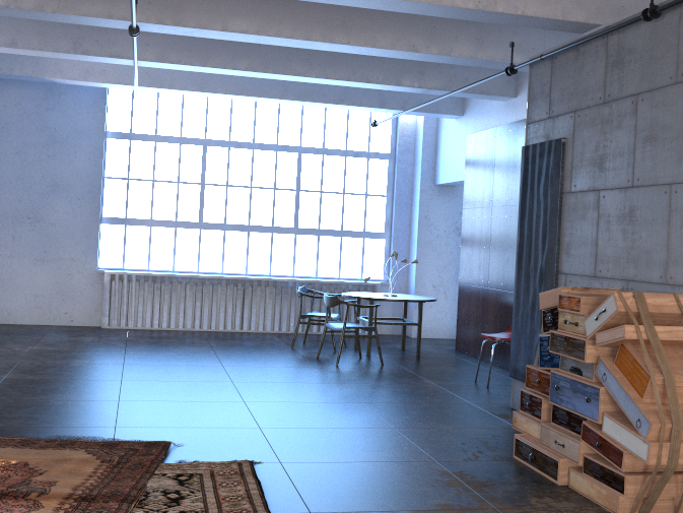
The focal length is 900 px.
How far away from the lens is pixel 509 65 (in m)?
9.45

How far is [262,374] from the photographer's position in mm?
9934

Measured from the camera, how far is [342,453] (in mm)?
6439

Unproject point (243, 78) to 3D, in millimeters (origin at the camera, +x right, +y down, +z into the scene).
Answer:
(-1387, -2502, 12650)

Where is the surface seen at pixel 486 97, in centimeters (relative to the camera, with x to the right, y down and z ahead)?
(187, -206, 1153)

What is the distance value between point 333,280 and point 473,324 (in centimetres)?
283

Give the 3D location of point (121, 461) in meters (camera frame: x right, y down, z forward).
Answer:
(-1.40, 1.31, 5.81)

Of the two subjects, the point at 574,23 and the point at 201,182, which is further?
the point at 201,182

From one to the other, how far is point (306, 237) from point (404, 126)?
245 cm

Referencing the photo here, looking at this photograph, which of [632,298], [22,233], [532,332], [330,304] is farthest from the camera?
[22,233]

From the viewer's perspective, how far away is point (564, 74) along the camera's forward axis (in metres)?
7.82

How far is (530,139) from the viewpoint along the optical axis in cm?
848

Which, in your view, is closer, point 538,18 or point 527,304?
point 538,18

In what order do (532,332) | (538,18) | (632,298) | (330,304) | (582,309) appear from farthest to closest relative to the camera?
1. (330,304)
2. (532,332)
3. (538,18)
4. (582,309)
5. (632,298)

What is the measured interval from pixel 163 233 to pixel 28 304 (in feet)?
7.39

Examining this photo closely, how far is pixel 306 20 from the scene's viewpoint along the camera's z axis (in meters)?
8.84

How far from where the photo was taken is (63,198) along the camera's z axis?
13.7 metres

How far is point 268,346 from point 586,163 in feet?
20.4

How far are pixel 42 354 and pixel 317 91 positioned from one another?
5.21 metres

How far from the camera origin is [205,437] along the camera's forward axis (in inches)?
266

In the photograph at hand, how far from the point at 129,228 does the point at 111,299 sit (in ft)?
3.77

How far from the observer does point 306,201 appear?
14642 millimetres

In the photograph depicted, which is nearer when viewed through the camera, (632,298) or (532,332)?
(632,298)
